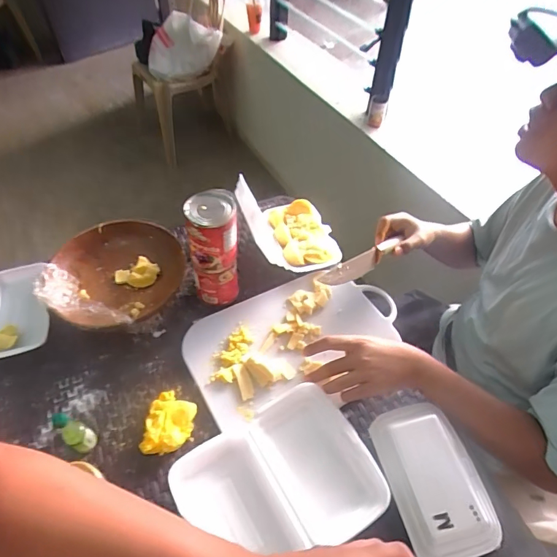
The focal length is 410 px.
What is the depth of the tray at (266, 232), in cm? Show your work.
Endpoints: (234, 193), (341, 258)
Physical size ≈ 23.9 cm
Size in pixels = sqrt((341 - 234)^2 + (258 - 193)^2) = 125 px
Depth = focal length * physical size / size in pixels = 410 * 23.9 / 125 = 78.4 cm
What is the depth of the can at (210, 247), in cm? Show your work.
Endpoints: (209, 189), (213, 305)
Physical size ≈ 19.1 cm
Size in pixels = sqrt((213 - 209)^2 + (305 - 189)^2) = 116 px
Depth = focal length * physical size / size in pixels = 410 * 19.1 / 116 = 67.5 cm
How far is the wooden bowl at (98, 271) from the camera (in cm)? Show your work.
Endpoints: (85, 230), (164, 305)
Physical size ≈ 19.5 cm
Size in pixels = sqrt((164 - 85)^2 + (305 - 230)^2) = 109 px
Depth = focal length * physical size / size in pixels = 410 * 19.5 / 109 = 73.3 cm
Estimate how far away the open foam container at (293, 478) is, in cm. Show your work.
Endpoints: (189, 522), (350, 425)
Physical size ≈ 24.2 cm
Size in pixels = sqrt((350 - 189)^2 + (522 - 425)^2) = 188 px
Depth = focal length * physical size / size in pixels = 410 * 24.2 / 188 = 52.8 cm
